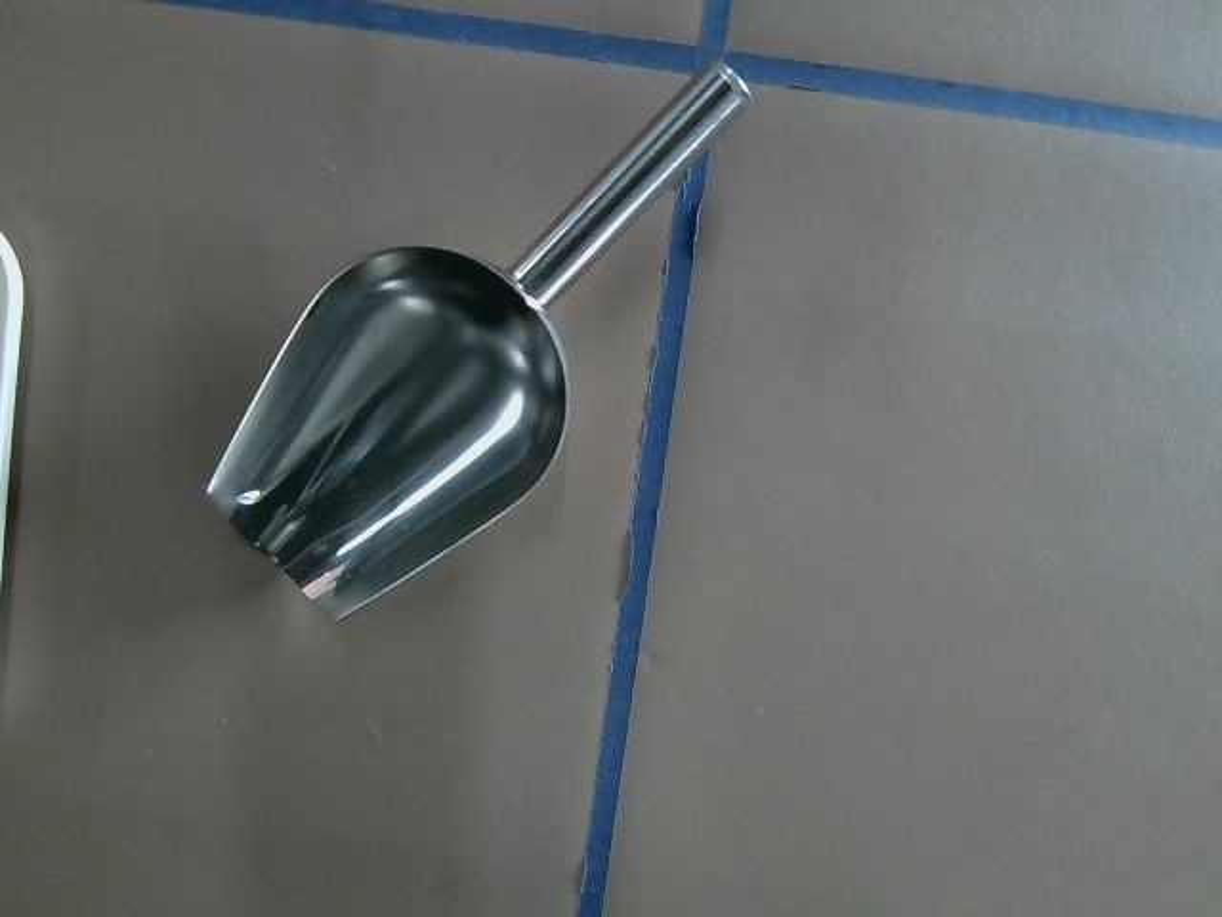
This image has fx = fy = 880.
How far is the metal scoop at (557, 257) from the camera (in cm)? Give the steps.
True span ≈ 24.2 cm
Edge pixels: (263, 552), (739, 77)
Span in pixels = √((739 - 263)² + (552 - 77)²) = 672 px
Distance = focal length · true span / span in pixels = 880 · 24.2 / 672 = 31.7 cm
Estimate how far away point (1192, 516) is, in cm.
35.9
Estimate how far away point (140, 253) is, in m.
0.34
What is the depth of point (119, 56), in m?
0.34
